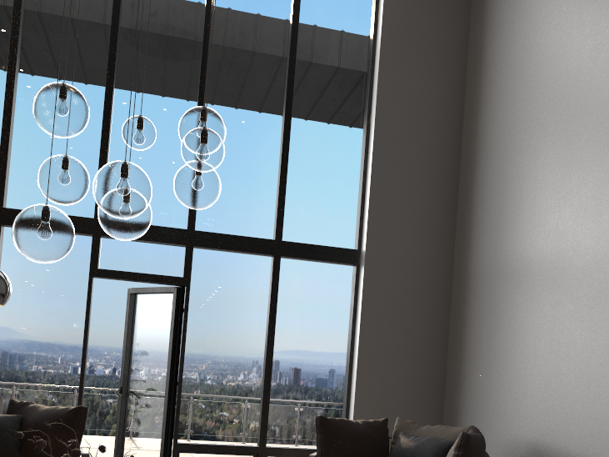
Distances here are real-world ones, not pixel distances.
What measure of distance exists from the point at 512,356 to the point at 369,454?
146cm

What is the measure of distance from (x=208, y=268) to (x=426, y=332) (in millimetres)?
2278

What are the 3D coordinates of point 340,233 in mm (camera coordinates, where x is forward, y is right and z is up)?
(7612, 371, -53)

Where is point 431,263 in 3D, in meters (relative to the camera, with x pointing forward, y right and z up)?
(7.47, 1.30, -0.36)

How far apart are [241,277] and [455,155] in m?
2.56

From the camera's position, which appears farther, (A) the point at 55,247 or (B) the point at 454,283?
(B) the point at 454,283

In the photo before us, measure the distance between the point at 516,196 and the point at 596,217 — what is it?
1.29m

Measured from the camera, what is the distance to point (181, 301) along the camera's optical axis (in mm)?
7146

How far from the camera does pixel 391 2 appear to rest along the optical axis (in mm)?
7856

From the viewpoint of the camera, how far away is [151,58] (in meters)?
7.52

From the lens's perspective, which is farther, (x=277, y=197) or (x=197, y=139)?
(x=277, y=197)

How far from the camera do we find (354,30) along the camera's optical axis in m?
8.02

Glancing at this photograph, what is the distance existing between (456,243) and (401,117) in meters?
1.41

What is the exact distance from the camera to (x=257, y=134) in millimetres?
7611

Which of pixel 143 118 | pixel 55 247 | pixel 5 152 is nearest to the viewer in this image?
pixel 55 247

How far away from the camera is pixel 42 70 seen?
7.29 m

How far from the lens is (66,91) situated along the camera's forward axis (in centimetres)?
337

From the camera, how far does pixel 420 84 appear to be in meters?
7.77

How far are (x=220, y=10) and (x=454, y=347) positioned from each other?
4090mm

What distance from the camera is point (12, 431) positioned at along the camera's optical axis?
5.00m

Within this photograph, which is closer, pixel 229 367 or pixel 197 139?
pixel 197 139

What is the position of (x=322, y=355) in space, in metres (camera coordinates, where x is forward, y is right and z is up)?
(7.35, 0.18, -1.29)

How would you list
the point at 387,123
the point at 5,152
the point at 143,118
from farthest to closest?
the point at 387,123, the point at 5,152, the point at 143,118
